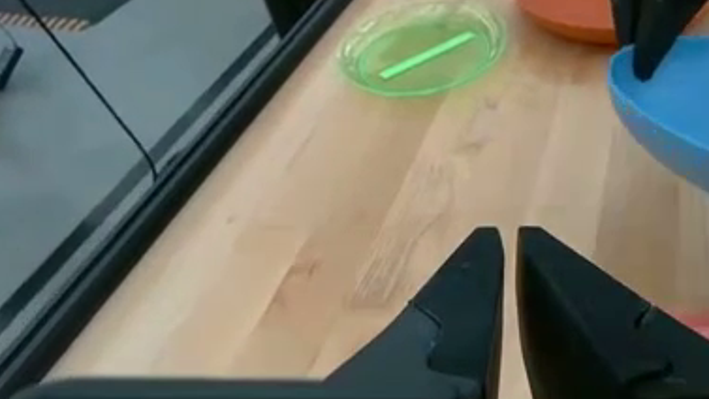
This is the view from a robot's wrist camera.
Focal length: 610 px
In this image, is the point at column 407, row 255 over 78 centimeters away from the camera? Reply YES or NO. NO
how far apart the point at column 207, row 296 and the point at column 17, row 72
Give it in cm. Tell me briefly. It's about 277.4 centimeters.
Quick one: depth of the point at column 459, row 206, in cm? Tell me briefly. 41.9 centimeters.
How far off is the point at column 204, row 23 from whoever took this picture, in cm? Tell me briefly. I'd say 272.5 centimeters.
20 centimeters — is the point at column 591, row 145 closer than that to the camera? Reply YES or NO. NO
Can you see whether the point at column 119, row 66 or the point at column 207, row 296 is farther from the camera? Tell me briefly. The point at column 119, row 66, it's more distant.
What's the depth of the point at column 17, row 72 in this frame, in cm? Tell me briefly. The depth is 278.9 centimeters.
